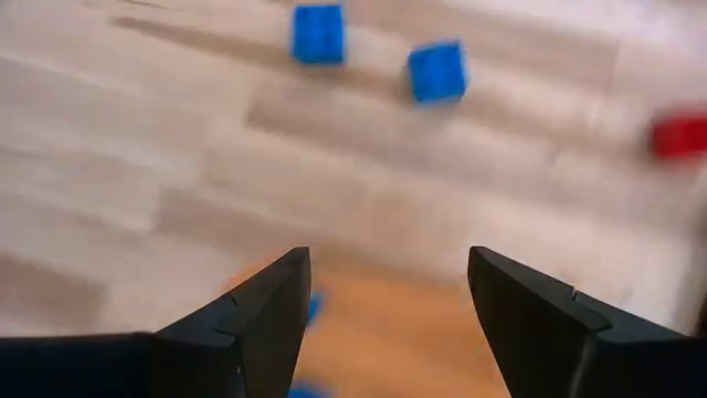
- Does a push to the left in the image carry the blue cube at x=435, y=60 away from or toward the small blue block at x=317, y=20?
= toward
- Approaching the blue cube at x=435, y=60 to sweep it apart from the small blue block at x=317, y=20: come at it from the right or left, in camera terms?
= left
